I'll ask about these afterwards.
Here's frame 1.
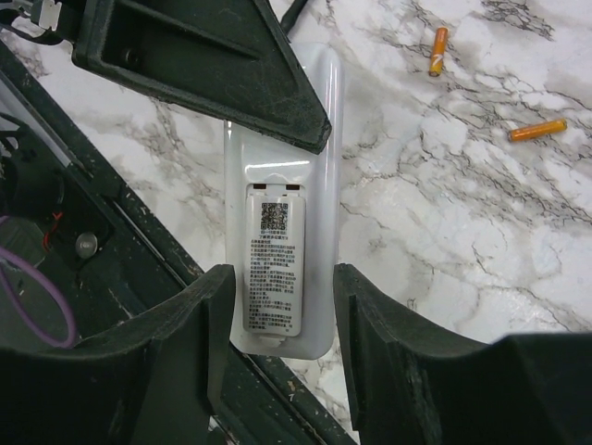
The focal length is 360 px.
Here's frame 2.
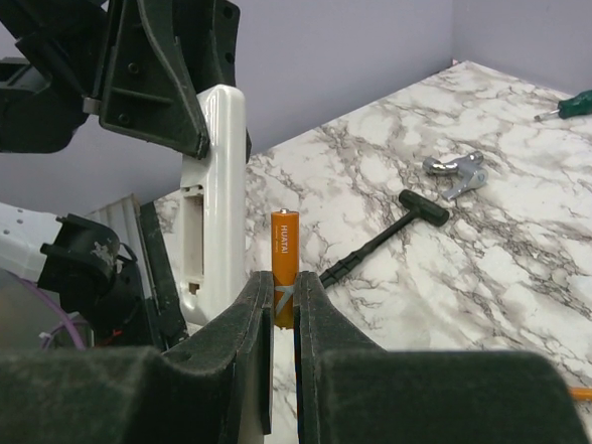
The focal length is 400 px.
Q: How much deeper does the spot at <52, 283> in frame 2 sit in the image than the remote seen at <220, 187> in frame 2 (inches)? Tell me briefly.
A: Looks like 8.8 in.
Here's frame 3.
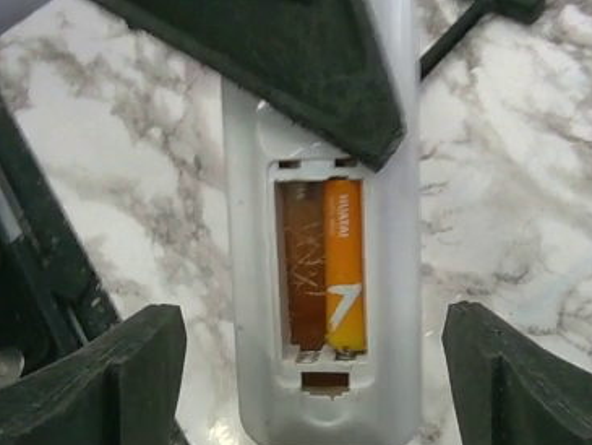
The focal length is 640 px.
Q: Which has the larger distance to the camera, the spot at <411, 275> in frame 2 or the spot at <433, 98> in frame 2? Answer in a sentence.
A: The spot at <433, 98> in frame 2 is farther.
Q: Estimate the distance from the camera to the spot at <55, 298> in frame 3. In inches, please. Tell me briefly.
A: Roughly 17.9 in.
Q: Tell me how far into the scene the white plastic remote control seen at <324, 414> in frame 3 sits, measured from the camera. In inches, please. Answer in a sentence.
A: That's 6.2 in.
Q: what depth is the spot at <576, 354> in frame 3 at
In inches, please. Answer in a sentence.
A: I'd say 12.8 in.
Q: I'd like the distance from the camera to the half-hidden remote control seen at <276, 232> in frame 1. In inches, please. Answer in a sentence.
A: It's roughly 5.7 in from the lens.
